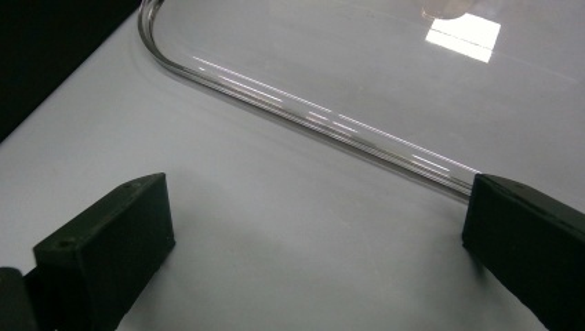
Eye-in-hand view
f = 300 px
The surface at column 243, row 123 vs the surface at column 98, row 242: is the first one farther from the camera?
yes
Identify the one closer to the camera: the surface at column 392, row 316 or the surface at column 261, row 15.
The surface at column 392, row 316 is nearer the lens.
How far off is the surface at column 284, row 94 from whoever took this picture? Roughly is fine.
Its depth is about 16 cm.
